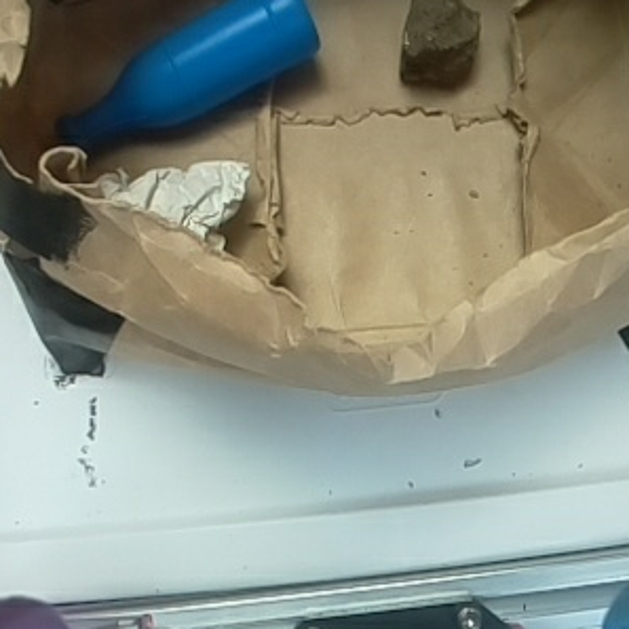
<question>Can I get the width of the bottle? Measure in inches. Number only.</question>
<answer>1.3</answer>
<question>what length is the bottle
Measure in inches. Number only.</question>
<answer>4.3</answer>
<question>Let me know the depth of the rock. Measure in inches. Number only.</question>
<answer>10.8</answer>
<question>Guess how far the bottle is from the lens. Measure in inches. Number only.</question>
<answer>10.4</answer>
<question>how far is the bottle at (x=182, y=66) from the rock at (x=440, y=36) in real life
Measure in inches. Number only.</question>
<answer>4.1</answer>
